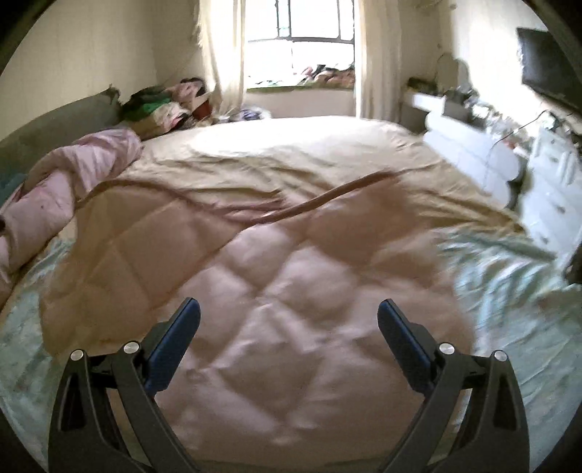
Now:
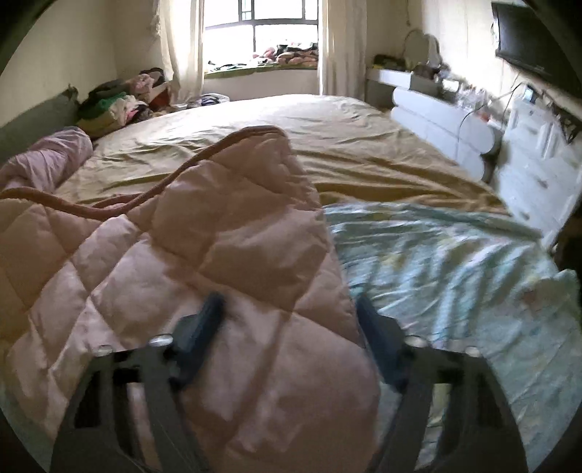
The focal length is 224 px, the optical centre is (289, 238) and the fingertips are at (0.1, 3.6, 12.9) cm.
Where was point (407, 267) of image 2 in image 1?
[460, 278]
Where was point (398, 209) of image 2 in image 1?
[450, 235]
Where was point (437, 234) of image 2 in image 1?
[478, 254]
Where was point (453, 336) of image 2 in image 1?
[491, 326]
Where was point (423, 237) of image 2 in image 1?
[469, 256]
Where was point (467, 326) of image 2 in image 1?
[499, 319]
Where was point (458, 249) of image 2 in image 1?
[493, 266]
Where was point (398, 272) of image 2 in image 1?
[454, 281]
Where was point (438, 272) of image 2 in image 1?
[480, 281]
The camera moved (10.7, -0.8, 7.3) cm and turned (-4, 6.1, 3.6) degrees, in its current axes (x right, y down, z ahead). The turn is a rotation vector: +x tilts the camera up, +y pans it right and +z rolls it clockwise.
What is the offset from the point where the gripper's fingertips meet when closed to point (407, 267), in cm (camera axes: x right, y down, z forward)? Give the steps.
Same point in image 1: (460, 278)
Lens distortion: too large to triangulate
Depth by eye ≈ 23.0 cm
Right of the camera ≈ 13.7 cm
Down from the camera ≈ 3.3 cm
Offset = (right, down, depth) - fingertips = (13.7, 3.3, 23.0) - (0.1, 3.6, 12.9) = (13.6, -0.3, 10.1) cm
Between the fingers? no
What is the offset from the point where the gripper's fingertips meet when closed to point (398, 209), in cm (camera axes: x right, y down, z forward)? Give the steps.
Same point in image 1: (450, 235)
Lens distortion: too large to triangulate
Depth by eye ≈ 29.8 cm
Right of the camera ≈ 16.0 cm
Down from the camera ≈ -4.3 cm
Offset = (right, down, depth) - fingertips = (16.0, -4.3, 29.8) - (0.1, 3.6, 12.9) = (15.9, -7.9, 16.9) cm
Between the fingers? no
